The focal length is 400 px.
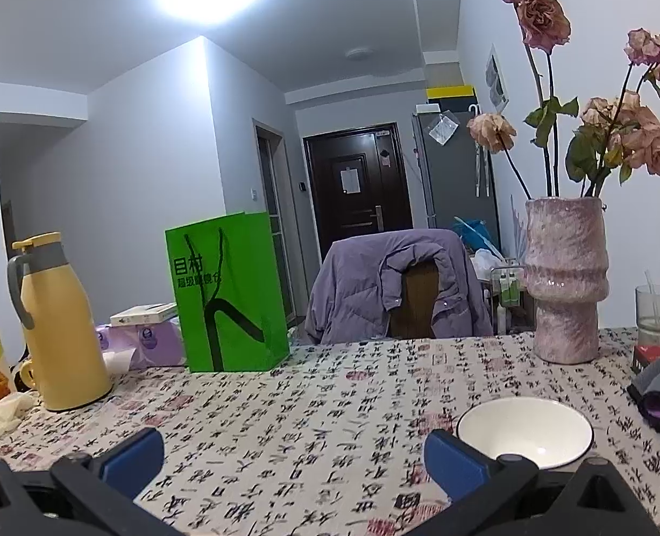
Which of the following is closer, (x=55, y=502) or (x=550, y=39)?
(x=55, y=502)

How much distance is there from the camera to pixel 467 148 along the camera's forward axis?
2.956m

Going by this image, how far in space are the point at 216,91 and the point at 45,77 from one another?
5.119ft

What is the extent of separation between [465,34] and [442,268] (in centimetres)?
249.3

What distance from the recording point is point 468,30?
2.515 metres

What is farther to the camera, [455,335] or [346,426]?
[455,335]

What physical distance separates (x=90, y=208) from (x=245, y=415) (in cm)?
356.1

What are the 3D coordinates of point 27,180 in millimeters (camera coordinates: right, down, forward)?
(-3229, -1127, 3403)

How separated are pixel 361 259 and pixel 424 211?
3711 mm

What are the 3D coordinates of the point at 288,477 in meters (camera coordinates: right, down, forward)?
(-0.038, 0.201, 0.348)

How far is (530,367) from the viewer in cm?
53.1

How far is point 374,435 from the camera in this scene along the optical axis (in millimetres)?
415

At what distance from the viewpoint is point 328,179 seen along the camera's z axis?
16.616 ft

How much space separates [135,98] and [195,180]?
106.5cm

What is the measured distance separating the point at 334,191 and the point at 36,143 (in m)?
3.625

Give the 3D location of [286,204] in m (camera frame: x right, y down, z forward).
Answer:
(-0.475, -0.724, 4.486)

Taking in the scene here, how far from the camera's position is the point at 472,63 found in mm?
2767

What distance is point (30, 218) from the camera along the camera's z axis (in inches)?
135.80

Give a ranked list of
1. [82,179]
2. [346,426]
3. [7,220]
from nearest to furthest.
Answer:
[346,426] → [82,179] → [7,220]

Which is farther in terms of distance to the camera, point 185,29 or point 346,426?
point 185,29

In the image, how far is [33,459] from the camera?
1.285ft

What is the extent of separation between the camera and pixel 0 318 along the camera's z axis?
2139 mm

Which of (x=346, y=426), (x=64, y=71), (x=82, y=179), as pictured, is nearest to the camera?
(x=346, y=426)
